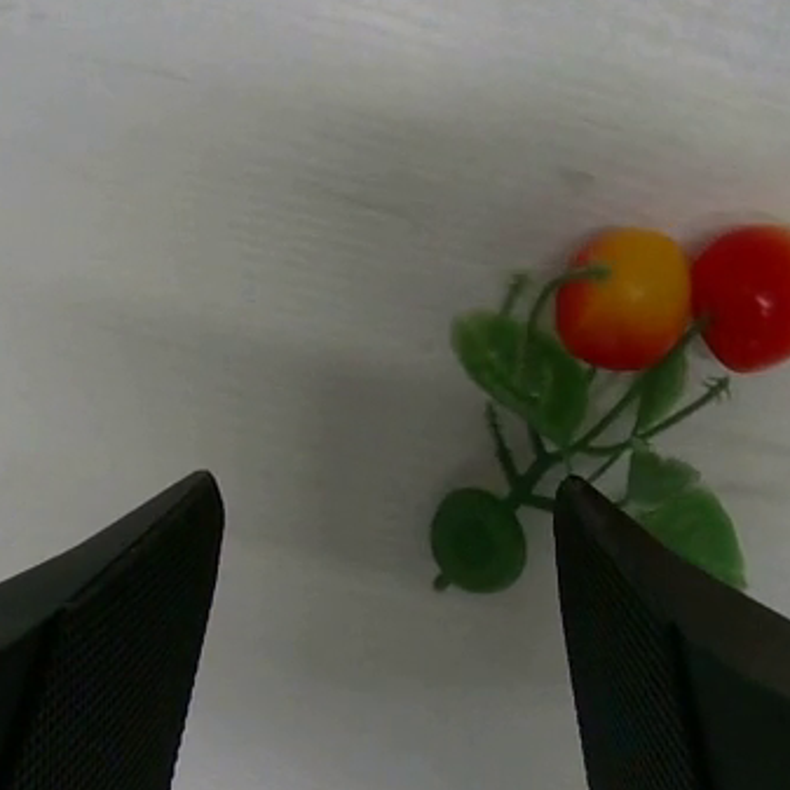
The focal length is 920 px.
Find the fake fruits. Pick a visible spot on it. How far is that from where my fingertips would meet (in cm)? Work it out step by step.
Where the fingertips would meet: pixel (386, 493), depth ≈ 14.9 cm
Fake fruits: pixel (624, 301), depth ≈ 16.0 cm
Ahead = object depth - fingertip depth = 16.0 - 14.9 = 1.1 cm
Right of the fingertips ≈ 4.1 cm
Down from the fingertips ≈ -3.2 cm
Straight-line distance = √(ahead² + right² + down²) = √(1.1² + 4.1² + (-3.2)²) = 5.3 cm
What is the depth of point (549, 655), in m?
0.209
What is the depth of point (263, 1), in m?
0.158
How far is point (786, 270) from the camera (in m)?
0.156
